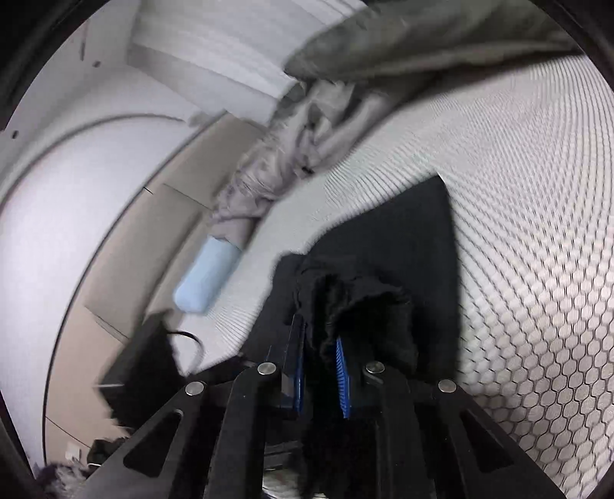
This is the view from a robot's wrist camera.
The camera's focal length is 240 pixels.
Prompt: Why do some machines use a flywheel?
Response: It stores rotational energy and smooths out changes in speed.

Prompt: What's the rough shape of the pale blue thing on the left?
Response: Rounded cylinder

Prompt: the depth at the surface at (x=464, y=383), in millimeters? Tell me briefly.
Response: It's roughly 103 millimeters from the lens.

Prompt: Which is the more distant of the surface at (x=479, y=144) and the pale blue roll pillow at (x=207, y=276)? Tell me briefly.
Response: Looks like the pale blue roll pillow at (x=207, y=276).

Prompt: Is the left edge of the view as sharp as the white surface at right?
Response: No, it's blurrier

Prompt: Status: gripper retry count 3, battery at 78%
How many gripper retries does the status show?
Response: 3

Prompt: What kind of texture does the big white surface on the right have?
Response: Small honeycomb-like dimples

